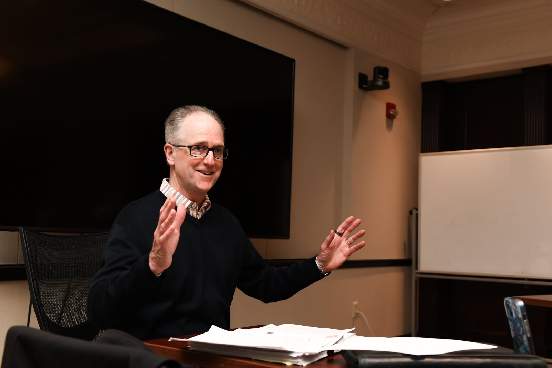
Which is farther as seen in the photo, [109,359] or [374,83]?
[374,83]

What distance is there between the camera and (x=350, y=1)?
4.44 metres

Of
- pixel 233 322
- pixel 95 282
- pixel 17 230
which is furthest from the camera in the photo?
pixel 233 322

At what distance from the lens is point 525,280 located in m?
4.22

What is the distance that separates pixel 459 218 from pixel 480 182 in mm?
352

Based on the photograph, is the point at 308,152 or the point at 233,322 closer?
the point at 233,322

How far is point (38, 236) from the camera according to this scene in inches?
73.7

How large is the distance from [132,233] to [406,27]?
4.17 meters

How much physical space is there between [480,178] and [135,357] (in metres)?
4.35

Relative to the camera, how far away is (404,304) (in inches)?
201

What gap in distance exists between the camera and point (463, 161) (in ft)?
15.4

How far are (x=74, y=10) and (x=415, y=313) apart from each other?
3.73 metres

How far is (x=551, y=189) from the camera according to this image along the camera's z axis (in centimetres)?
419

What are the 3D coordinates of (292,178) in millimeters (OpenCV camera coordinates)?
(117, -42, 3920)

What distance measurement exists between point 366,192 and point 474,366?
3748 mm

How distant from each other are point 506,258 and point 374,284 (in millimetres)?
1085

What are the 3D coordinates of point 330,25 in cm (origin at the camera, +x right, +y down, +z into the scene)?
(43, -124, 427)

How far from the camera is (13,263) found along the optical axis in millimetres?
2363

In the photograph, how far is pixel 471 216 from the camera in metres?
4.57

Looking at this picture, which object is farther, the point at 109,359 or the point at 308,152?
the point at 308,152

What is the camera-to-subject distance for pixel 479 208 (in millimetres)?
4543

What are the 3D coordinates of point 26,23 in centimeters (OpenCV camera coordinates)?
(-101, -65, 222)

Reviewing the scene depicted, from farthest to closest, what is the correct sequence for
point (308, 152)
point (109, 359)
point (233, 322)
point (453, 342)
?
point (308, 152) → point (233, 322) → point (453, 342) → point (109, 359)
